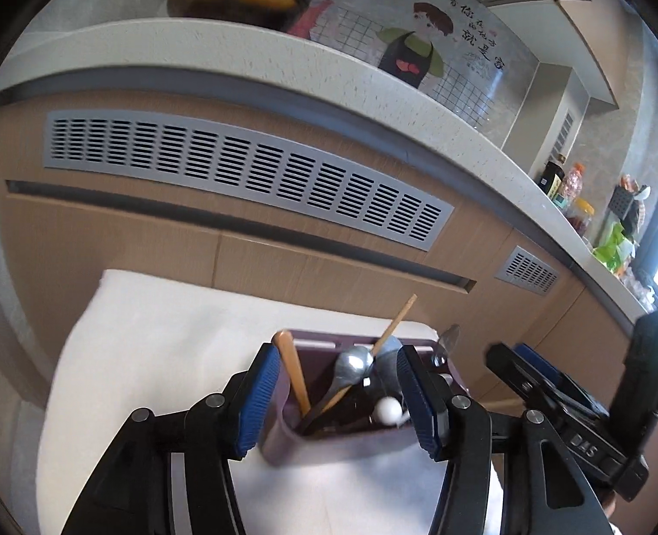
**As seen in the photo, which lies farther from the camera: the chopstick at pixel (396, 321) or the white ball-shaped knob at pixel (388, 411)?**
the chopstick

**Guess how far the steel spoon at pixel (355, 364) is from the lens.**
about 0.203 m

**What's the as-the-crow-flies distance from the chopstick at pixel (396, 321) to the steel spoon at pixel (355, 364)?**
about 0.056 m

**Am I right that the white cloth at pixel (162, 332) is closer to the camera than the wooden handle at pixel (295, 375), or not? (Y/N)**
N

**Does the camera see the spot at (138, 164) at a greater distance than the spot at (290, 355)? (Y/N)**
Y

